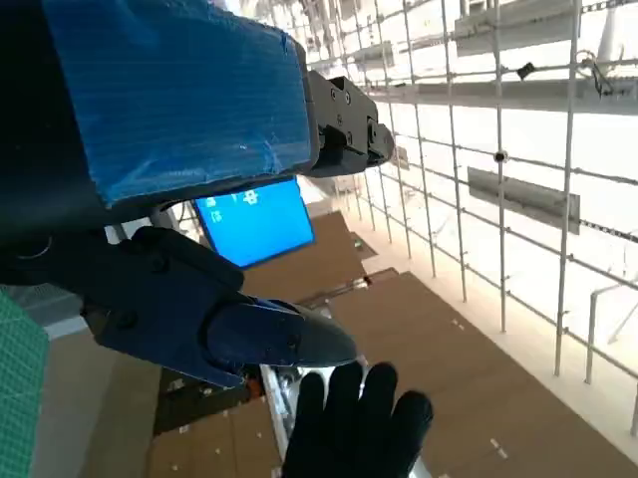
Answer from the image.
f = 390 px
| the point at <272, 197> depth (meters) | 1.3 |
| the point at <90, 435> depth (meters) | 1.9 |
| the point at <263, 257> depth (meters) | 1.3 |
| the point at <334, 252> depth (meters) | 4.0 |
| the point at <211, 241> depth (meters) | 1.3 |
